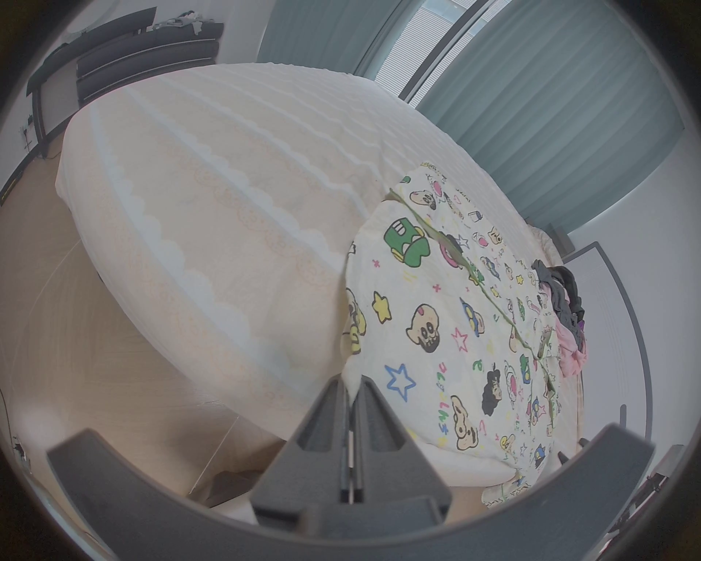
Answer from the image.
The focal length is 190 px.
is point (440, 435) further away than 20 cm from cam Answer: no
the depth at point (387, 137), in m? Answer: 0.334
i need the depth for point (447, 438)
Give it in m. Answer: 0.108
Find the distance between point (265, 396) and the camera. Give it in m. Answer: 0.095
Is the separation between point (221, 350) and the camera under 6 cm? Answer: no
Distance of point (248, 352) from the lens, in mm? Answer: 95
